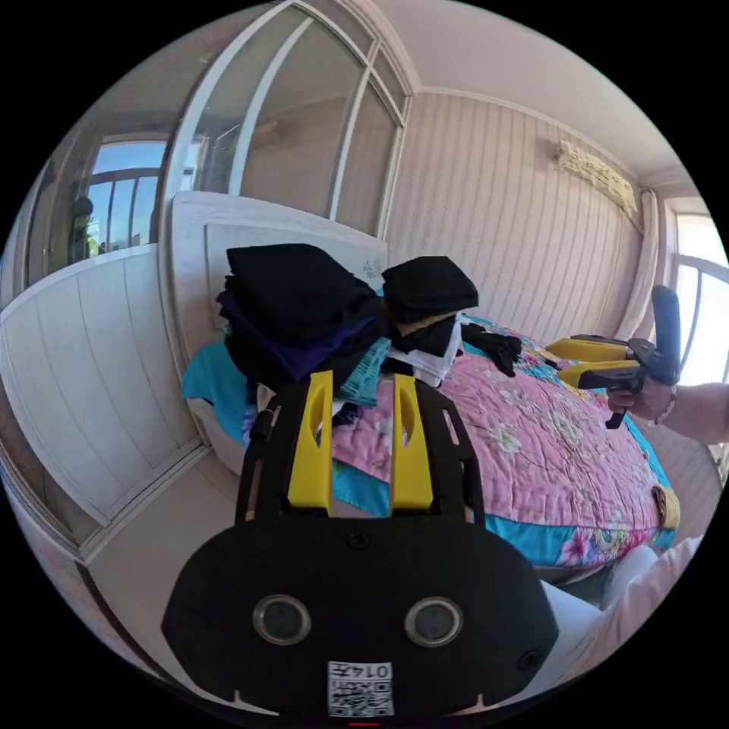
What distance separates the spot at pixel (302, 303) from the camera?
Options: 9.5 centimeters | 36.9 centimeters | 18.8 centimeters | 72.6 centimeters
36.9 centimeters

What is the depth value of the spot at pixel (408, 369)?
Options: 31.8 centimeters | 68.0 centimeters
68.0 centimeters

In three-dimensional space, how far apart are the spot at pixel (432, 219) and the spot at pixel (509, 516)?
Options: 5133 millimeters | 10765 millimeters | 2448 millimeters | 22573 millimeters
2448 millimeters

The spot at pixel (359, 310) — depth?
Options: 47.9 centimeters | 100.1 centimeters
47.9 centimeters

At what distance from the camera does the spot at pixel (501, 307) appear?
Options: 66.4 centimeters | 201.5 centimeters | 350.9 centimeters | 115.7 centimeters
201.5 centimeters

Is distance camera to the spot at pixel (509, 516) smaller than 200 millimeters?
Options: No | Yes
No

